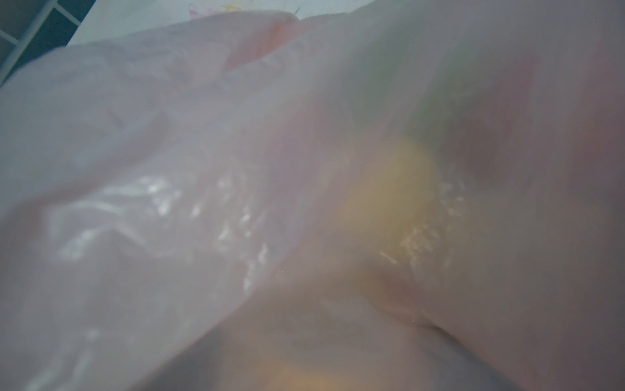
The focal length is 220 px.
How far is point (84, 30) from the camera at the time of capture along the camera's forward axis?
10.38 inches

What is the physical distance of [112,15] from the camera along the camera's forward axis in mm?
258
